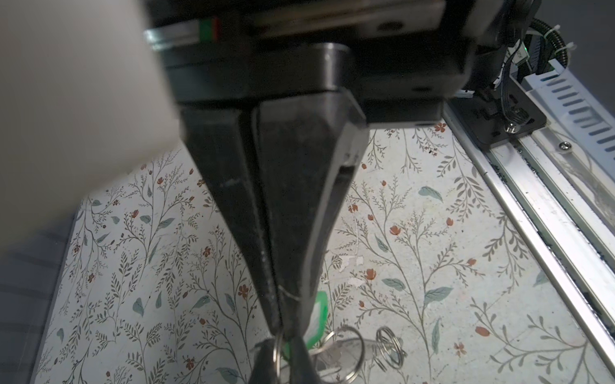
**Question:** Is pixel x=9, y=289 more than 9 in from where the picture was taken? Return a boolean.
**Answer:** true

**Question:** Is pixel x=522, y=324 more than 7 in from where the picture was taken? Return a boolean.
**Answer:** true

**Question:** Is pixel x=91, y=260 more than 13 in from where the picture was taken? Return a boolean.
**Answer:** true

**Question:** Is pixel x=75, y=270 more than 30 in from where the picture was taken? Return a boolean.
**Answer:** false

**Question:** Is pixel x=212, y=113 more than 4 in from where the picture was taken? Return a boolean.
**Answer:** false

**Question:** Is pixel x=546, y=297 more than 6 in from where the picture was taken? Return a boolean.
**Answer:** true

